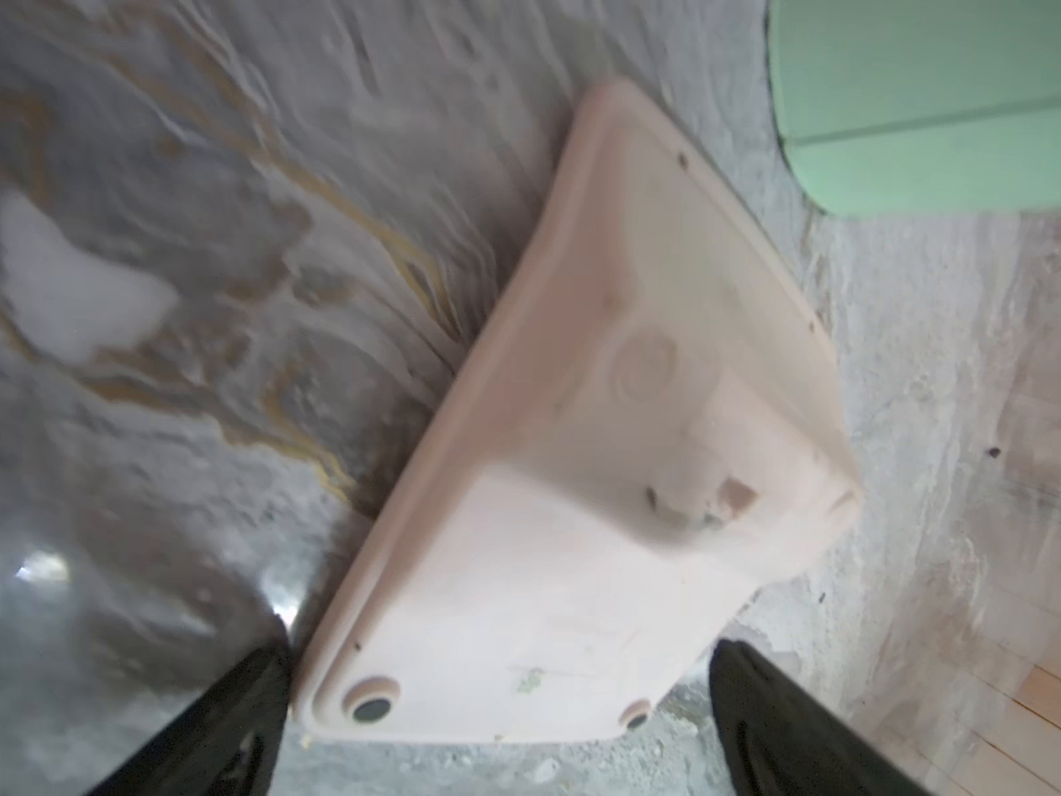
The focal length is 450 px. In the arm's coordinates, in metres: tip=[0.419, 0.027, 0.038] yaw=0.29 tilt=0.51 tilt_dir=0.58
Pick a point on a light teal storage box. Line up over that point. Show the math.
Light teal storage box: pixel (945, 103)
Spot straight below the gripper: (499, 659)
Error right in the image ≈ 0.090 m
Error up in the image ≈ 0.103 m
Image right, in the arm's axes = (cos(yaw), sin(yaw)) = (cos(0.29), sin(0.29)) = (0.958, 0.286)
Image up, in the arm's axes = (-sin(yaw), cos(yaw)) = (-0.286, 0.958)
Move = error right × image right + error up × image up = 0.090 × (0.958, 0.286) + 0.103 × (-0.286, 0.958) = (0.057, 0.124) m
Goal = tip + move = (0.419, 0.027) + (0.057, 0.124) = (0.476, 0.151) m
Distance to move = √(0.057² + 0.124²) = 0.136 m
Lined up to begin with (within 0.02 m)? 0.136 ≥ 0.02, so no
